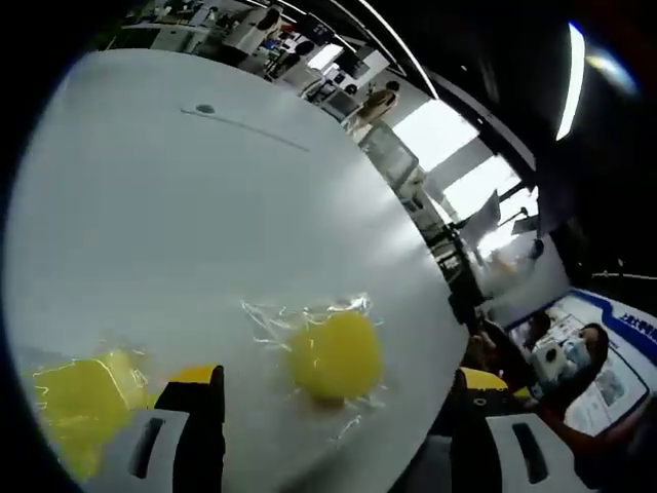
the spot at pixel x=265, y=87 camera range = 50.2 centimeters
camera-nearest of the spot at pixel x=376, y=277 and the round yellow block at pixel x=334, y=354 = the round yellow block at pixel x=334, y=354
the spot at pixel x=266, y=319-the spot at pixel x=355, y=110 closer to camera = the spot at pixel x=266, y=319
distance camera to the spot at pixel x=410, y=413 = 22.2 centimeters
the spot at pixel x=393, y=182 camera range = 136.1 centimeters
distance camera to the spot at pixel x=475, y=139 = 329.8 centimeters
